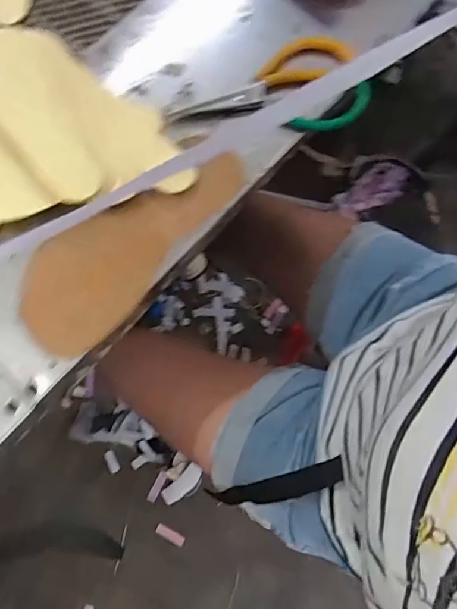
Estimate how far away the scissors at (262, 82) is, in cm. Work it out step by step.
Edge pixels: (166, 113), (364, 112)
Actual span across the view ≈ 19.7 cm
Span in pixels = √((364 - 166)² + (113 - 112)²) = 198 px
Focal length ≈ 460 px
Depth = focal length × actual span / span in pixels = 460 × 19.7 / 198 = 45.8 cm
